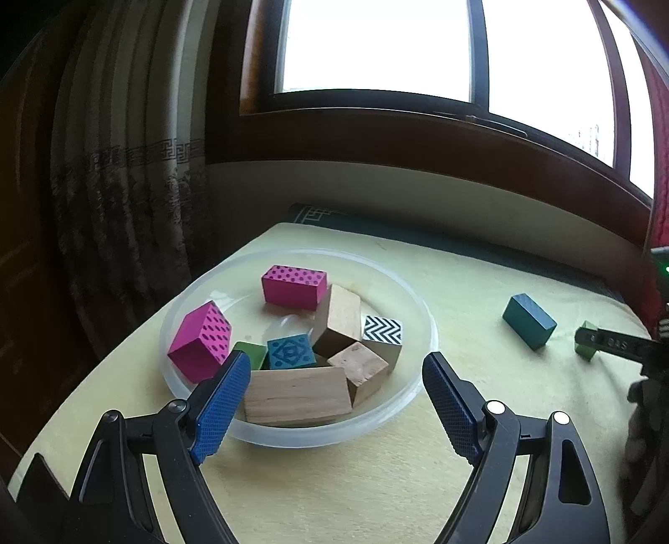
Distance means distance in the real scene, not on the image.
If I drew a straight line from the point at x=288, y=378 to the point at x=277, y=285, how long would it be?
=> 12.3 centimeters
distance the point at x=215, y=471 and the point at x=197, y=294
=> 16.1 centimeters
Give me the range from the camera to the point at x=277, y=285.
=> 24.2 centimeters
